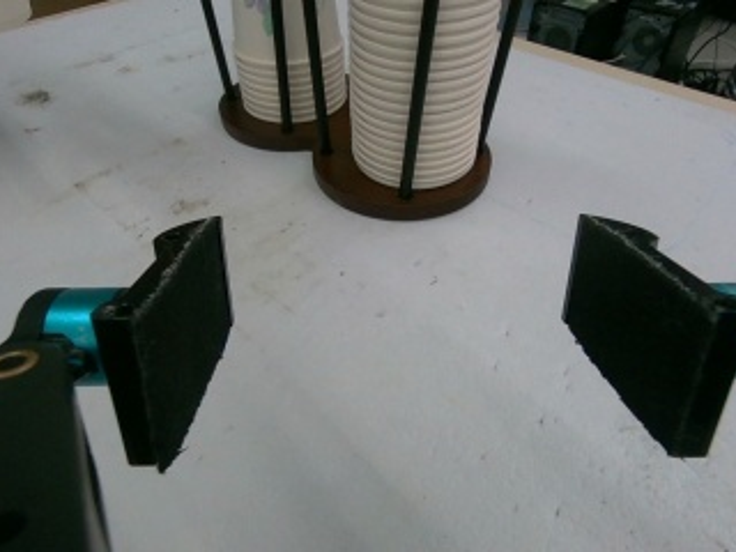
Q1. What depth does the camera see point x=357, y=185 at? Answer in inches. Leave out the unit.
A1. 10.9

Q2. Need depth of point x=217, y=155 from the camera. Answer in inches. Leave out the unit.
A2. 12.6

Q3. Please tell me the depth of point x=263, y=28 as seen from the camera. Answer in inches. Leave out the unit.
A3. 11.3

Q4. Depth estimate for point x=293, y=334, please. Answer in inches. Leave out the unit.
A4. 8.5

